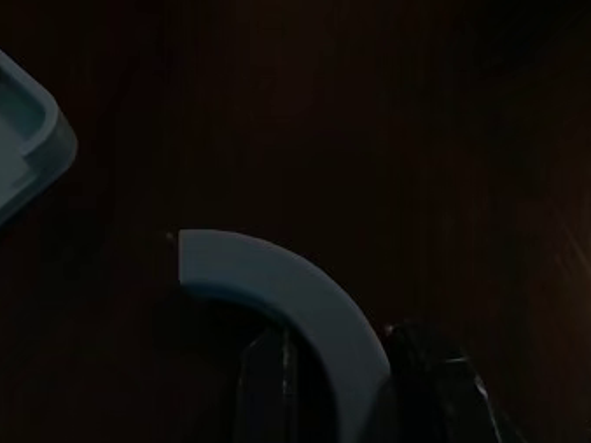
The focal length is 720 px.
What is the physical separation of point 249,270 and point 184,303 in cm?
2.3

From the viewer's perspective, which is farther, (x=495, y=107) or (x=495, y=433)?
(x=495, y=107)

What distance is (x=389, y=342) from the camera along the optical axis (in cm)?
11.1

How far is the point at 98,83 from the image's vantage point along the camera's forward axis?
16.2 centimetres

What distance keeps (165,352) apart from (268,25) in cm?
8.1

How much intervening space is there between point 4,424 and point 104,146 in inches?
2.42

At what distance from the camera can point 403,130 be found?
0.148m

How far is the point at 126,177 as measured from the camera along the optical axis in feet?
0.488

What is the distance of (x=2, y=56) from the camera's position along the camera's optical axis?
15.4 centimetres

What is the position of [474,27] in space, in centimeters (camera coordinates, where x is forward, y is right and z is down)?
(16.0, 4.0, -4.3)

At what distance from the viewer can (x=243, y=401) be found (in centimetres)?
8.7

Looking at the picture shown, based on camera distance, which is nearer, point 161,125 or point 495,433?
point 495,433

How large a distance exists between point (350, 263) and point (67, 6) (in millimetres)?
99

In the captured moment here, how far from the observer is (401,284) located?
5.18 inches

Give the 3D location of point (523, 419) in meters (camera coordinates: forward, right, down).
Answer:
(0.118, 0.038, 0.033)

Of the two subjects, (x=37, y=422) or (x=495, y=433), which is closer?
(x=495, y=433)

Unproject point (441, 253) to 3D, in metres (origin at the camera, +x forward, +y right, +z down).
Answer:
(0.134, 0.027, 0.006)

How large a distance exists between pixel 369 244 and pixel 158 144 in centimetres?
5.1

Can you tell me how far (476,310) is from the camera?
0.420 ft

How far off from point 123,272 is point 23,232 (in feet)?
0.081

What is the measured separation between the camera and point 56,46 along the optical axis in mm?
169
